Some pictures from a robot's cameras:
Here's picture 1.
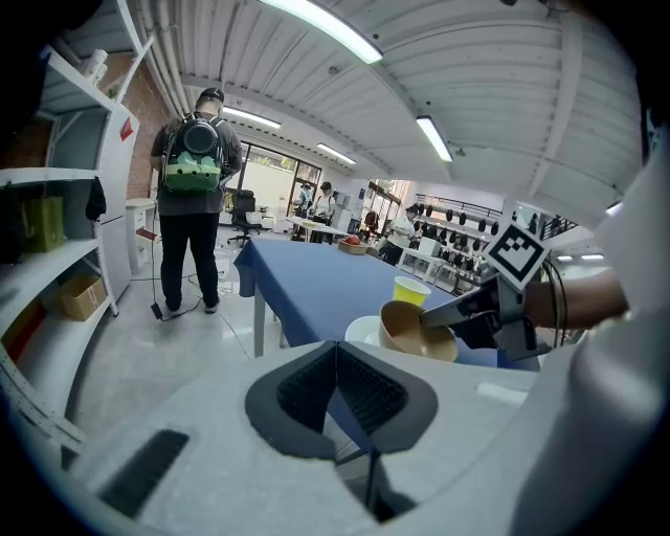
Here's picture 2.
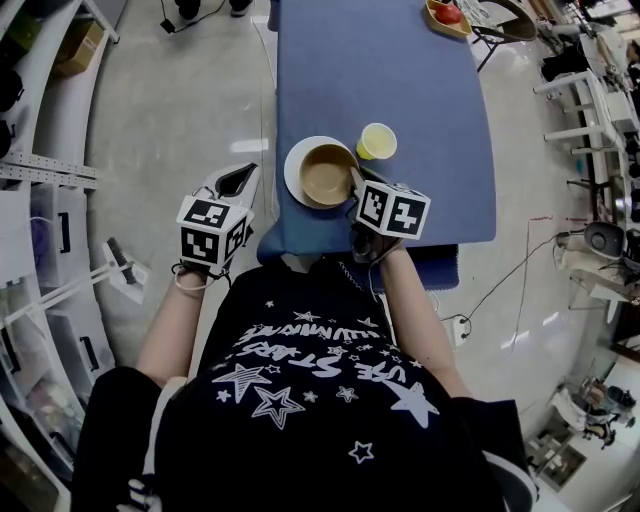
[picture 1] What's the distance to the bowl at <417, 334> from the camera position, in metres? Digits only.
0.21
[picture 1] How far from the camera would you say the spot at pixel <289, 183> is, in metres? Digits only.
4.82
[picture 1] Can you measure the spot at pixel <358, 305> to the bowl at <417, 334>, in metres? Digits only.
0.14
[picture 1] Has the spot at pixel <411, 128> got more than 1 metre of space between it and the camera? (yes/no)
yes
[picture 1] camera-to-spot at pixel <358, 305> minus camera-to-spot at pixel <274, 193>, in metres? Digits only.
-4.33
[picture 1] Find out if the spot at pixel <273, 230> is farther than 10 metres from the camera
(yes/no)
no
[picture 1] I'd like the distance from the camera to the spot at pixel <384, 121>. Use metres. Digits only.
2.25
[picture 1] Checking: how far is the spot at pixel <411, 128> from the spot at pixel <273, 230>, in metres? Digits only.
4.40
